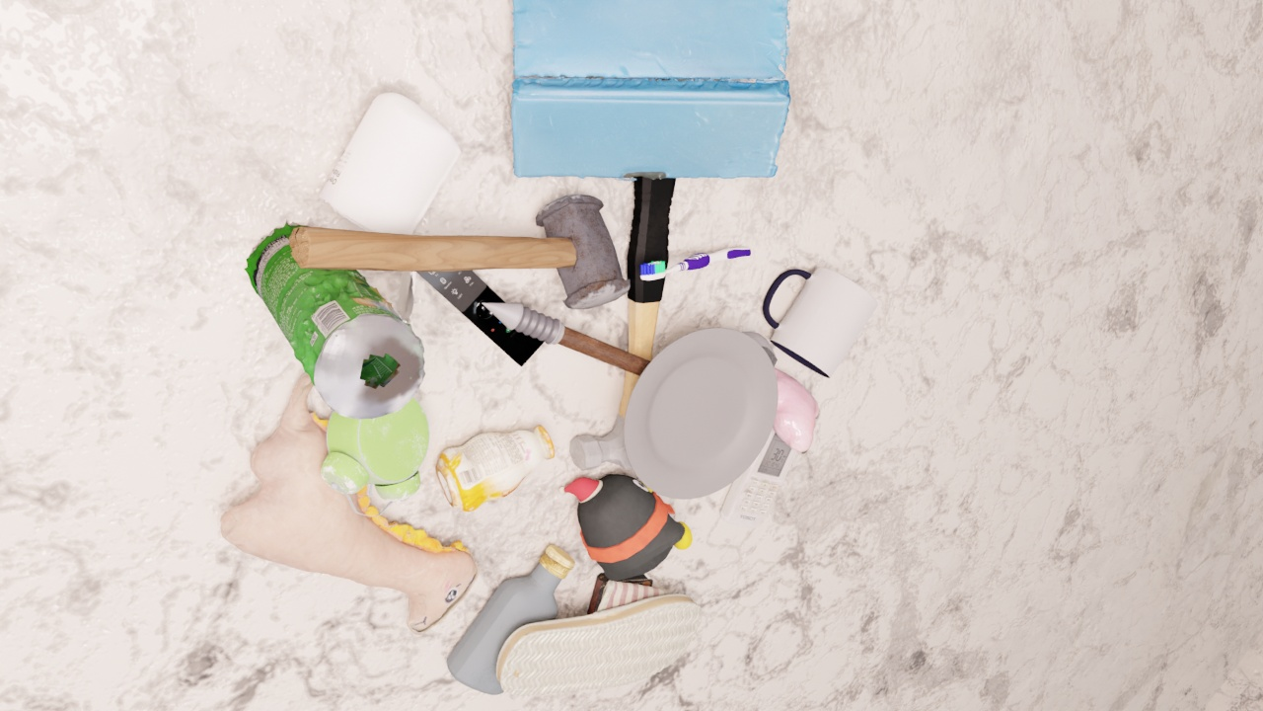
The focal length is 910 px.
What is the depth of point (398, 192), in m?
0.673
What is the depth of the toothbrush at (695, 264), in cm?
88.9
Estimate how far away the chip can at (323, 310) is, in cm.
64.5
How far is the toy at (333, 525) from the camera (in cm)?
81.6
